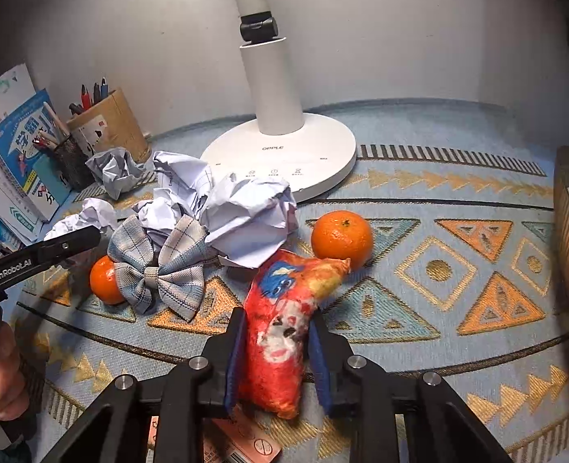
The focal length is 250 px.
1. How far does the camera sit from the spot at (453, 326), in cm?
~11.6 centimetres.
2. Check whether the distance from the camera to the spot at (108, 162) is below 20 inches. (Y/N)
Y.
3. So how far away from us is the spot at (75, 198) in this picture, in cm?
~31.4 centimetres.
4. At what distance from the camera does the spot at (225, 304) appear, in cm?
~15.2 centimetres.
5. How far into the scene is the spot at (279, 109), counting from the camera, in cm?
~23.0 centimetres.
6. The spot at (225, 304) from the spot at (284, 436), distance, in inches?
~3.5 inches.
